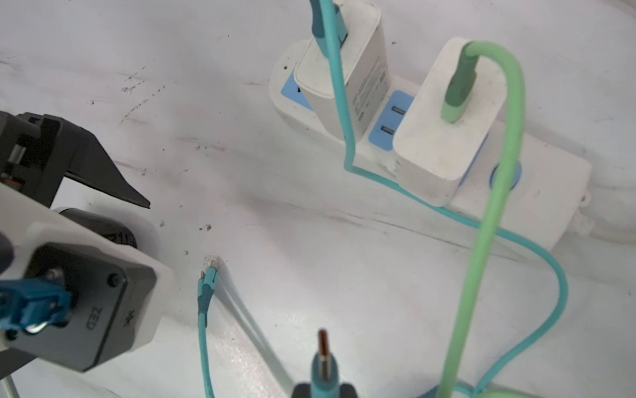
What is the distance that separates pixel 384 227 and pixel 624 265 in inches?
5.04

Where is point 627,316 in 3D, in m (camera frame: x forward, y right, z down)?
(0.183, 0.161, 0.057)

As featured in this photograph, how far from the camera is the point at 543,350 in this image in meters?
0.19

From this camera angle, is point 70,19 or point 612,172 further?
point 70,19

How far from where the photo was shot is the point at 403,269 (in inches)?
8.59

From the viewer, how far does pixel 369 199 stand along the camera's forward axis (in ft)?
0.76

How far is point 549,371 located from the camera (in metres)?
0.19

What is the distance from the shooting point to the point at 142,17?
32.1 cm

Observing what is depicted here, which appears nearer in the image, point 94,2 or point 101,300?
point 101,300

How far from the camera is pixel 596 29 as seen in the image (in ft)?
0.71

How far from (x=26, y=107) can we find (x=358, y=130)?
0.33m

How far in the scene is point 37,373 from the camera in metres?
0.28

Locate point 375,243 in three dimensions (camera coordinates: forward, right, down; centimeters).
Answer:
(22.6, 3.6, 2.6)

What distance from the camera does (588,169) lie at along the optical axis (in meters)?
0.18

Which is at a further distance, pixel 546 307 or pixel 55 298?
pixel 546 307

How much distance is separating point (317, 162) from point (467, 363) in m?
0.15

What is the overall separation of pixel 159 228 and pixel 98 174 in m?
0.10

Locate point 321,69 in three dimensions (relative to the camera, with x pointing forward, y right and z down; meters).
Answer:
(0.161, 0.001, -0.054)

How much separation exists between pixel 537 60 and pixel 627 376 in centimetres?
17.1

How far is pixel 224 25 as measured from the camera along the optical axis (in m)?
0.29

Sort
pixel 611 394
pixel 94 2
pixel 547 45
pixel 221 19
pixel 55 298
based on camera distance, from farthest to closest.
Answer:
pixel 94 2 > pixel 221 19 > pixel 547 45 > pixel 611 394 > pixel 55 298

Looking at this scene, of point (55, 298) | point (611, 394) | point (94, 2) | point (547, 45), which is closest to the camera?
point (55, 298)

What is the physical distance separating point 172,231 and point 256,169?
0.252ft
